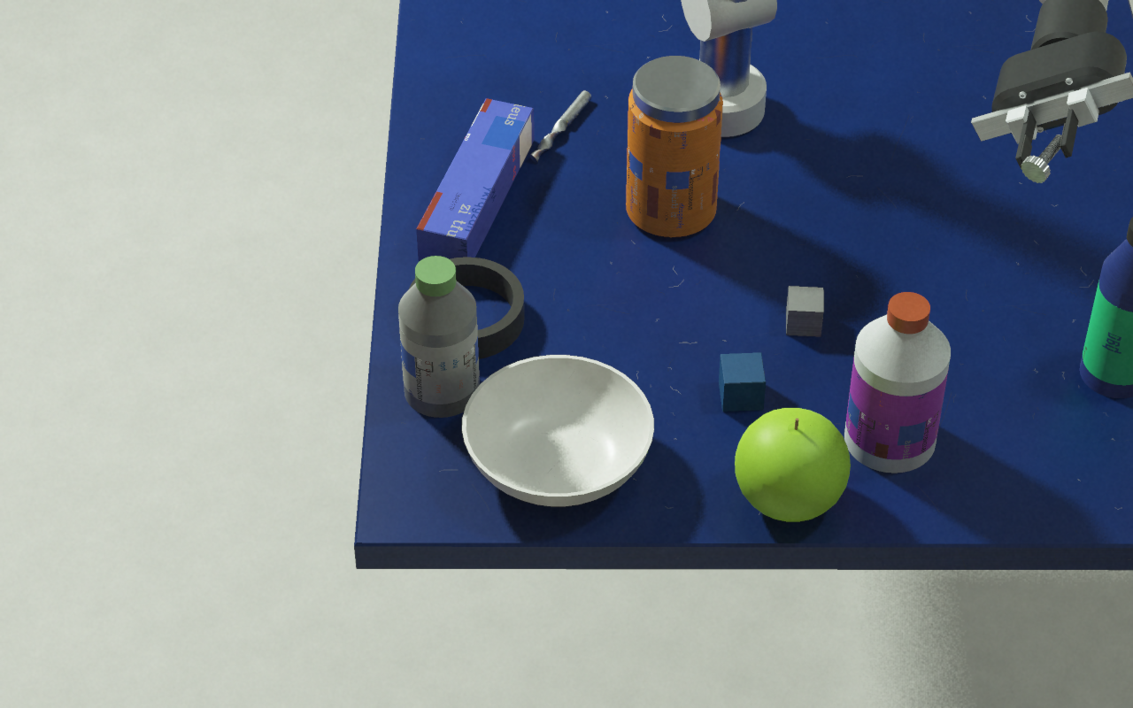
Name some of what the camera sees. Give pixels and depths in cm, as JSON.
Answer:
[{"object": "jar", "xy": [674, 146], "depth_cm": 187.6}, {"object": "bottle", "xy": [438, 341], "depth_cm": 175.4}]

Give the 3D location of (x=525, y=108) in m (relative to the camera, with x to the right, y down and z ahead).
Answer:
(-0.035, -0.210, 2.013)

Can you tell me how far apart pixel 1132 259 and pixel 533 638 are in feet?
4.008

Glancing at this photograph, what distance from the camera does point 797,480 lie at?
1688 millimetres

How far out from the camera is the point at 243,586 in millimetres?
2855

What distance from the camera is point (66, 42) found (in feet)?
11.769

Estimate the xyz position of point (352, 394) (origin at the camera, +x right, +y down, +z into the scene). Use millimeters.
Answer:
(-279, 53, 3077)

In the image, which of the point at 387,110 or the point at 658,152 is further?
the point at 387,110

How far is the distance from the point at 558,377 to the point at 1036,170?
422 mm

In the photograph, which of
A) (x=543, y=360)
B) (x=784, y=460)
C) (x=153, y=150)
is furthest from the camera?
(x=153, y=150)

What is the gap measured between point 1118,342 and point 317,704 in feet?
4.107

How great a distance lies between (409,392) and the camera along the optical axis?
1.812 m

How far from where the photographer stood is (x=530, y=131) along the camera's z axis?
202.2cm

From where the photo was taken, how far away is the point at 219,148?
11.208ft

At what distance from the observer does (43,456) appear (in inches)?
118.17

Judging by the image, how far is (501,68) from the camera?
6.919 ft

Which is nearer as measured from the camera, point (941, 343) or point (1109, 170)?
point (941, 343)

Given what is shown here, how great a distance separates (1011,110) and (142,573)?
61.15 inches
